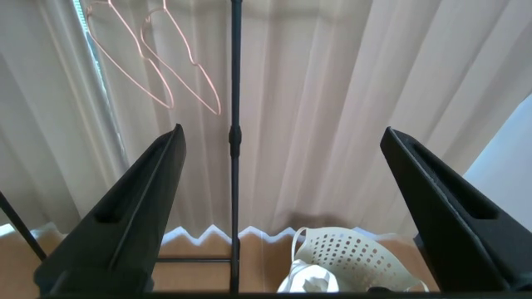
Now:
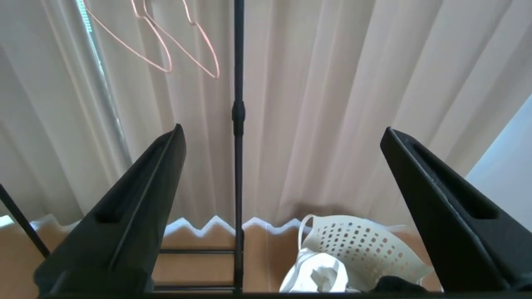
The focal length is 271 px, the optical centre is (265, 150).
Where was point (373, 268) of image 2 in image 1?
[364, 277]
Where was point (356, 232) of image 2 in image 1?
[347, 242]
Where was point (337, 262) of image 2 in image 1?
[327, 273]
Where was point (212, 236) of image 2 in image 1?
[209, 245]
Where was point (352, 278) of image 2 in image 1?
[342, 286]
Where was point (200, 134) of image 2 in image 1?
[198, 149]
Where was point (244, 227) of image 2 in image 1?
[240, 235]
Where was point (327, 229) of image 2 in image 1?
[319, 240]
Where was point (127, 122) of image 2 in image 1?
[128, 138]
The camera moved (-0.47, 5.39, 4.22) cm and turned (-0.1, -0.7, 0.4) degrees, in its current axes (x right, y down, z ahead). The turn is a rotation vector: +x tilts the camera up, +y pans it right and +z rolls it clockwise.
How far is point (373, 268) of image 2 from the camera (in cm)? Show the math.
In image 1: (364, 277)
Lens distortion: small
With the camera's turn undone = (364, 277) rotated by (0.1, 0.7, -0.4) degrees = (369, 276)
Parallax in y = 276 - 268 = 8 px, too small to triangulate
Depth by eye ≈ 112.8 cm
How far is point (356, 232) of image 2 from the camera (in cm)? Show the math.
In image 1: (347, 242)
Lens distortion: small
With the camera's turn undone = (347, 242) rotated by (0.1, 0.7, -0.4) degrees = (351, 241)
Parallax in y = 241 - 232 = 9 px, too small to triangulate
Depth by eye ≈ 109.5 cm
